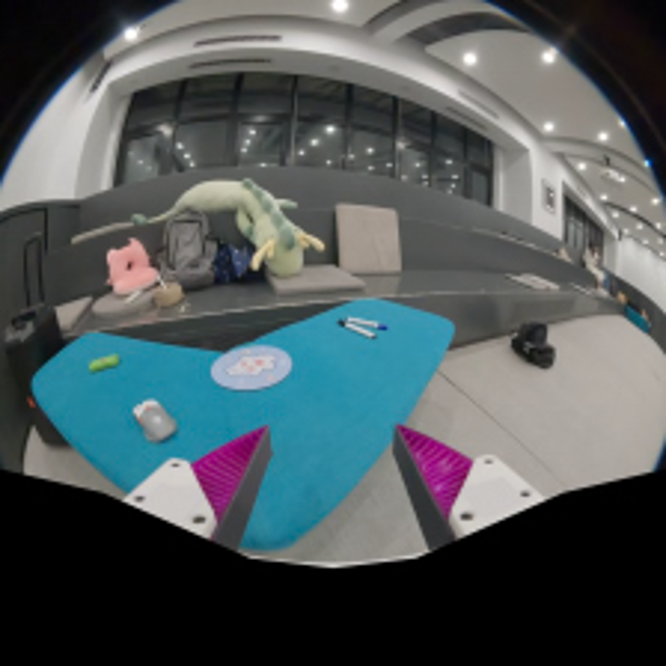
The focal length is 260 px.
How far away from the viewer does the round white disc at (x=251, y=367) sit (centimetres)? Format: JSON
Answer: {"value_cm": 60.5}
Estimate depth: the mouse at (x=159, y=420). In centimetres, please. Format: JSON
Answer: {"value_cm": 37.0}
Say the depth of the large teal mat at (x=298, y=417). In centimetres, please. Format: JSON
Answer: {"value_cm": 46.5}
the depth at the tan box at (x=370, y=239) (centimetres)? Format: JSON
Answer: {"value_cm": 164.5}
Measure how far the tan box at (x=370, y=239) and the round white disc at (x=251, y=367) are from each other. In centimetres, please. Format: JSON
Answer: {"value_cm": 133.0}
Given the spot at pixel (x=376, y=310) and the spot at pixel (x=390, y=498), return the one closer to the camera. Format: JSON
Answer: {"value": "spot at pixel (x=390, y=498)"}
